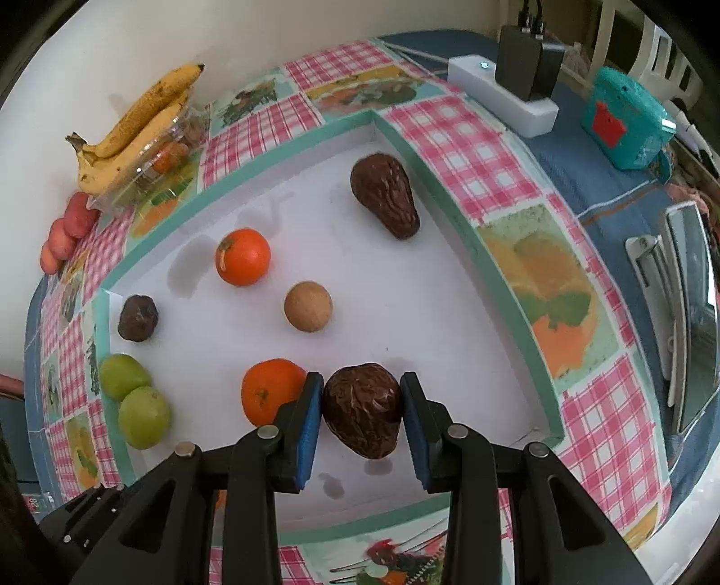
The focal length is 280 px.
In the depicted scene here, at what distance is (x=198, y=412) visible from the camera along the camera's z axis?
6.19 inches

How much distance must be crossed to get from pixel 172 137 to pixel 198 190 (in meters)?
0.086

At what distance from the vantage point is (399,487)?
127mm

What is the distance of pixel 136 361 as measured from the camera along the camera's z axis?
0.539 ft

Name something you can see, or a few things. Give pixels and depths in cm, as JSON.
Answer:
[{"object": "dark wrinkled avocado", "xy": [362, 409], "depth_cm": 10.4}]

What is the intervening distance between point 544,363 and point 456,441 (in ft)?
0.214

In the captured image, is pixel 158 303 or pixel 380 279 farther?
pixel 158 303

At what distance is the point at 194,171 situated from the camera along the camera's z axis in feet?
0.750

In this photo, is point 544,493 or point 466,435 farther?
point 466,435

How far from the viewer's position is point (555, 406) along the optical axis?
0.099 meters

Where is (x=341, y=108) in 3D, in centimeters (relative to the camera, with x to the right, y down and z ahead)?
(-1.5, -18.1, 20.2)

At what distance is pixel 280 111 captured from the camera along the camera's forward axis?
234 mm

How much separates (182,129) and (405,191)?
25.5 cm

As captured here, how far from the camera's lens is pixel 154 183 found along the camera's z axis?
0.824 feet

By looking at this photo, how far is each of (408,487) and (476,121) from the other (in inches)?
10.42

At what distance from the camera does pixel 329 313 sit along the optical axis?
0.144m

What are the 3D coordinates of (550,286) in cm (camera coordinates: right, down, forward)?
(11.7, -1.4, 14.0)

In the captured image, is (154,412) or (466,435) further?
(154,412)
